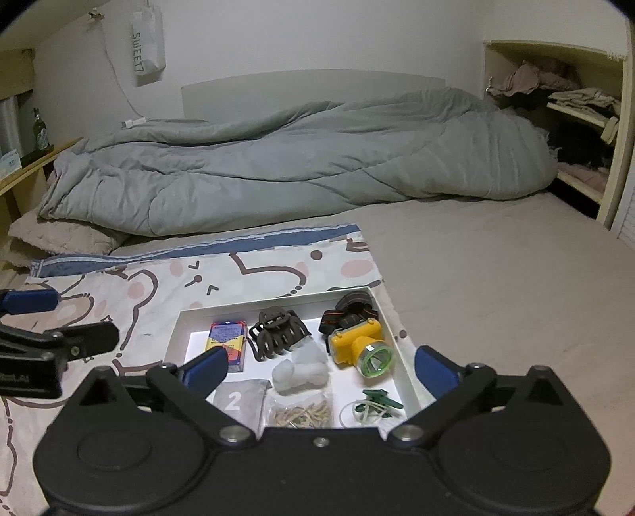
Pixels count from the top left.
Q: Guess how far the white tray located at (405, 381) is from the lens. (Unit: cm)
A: 34.0
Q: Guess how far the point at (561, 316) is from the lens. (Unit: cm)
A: 44.2
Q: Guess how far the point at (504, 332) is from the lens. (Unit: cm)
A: 43.8
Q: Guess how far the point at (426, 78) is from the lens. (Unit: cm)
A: 107.5
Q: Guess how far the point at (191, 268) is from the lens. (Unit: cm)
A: 57.5
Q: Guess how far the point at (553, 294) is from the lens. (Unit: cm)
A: 49.0
